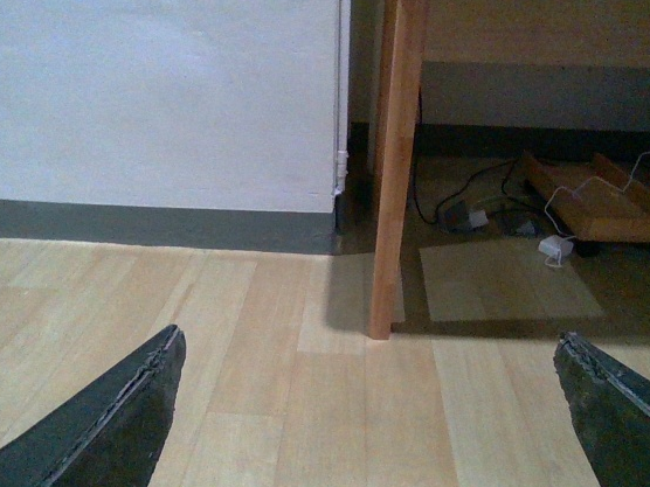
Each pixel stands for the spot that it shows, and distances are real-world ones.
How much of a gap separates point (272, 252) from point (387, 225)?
38.5cm

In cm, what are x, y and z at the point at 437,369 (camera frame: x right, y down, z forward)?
(18.5, 20.8, 76.3)

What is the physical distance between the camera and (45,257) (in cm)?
101.3

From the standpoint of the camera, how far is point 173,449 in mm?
631

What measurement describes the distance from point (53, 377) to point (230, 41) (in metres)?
0.633

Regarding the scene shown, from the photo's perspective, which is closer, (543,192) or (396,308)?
(396,308)

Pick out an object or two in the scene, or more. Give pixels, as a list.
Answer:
- white wall (140, 77)

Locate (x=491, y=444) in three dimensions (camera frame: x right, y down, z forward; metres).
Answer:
(0.230, 0.278, 0.638)

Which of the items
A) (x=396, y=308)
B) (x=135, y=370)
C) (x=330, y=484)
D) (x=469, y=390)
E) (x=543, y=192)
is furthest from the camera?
(x=543, y=192)

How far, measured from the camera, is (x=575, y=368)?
9.1 centimetres

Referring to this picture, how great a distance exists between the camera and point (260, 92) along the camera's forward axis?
852mm

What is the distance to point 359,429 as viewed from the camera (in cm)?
66.2

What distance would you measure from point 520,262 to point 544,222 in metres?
0.218

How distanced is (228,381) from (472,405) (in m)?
0.380

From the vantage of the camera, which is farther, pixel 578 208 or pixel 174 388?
pixel 578 208

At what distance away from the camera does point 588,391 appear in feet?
0.288

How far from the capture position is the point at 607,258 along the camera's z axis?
3.479ft

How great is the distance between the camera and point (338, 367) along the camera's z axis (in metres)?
0.767
